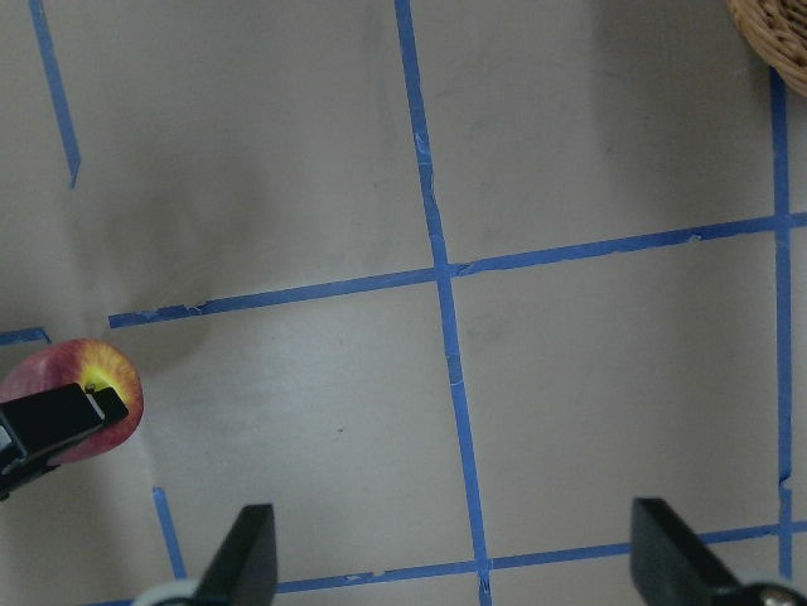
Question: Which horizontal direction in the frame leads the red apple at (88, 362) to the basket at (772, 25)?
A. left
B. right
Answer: B

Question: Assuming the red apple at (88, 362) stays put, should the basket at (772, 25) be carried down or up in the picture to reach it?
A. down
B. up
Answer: A

